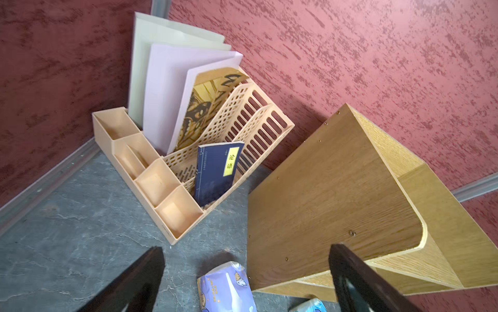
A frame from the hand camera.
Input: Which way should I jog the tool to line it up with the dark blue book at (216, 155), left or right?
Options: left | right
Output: left
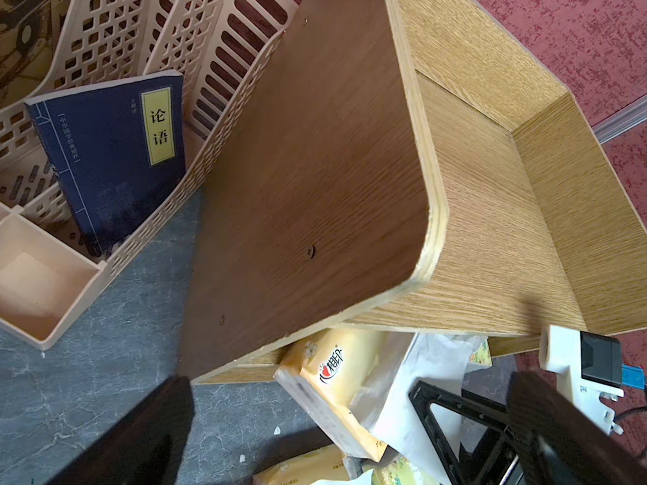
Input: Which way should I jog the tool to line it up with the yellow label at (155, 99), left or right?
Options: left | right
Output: left
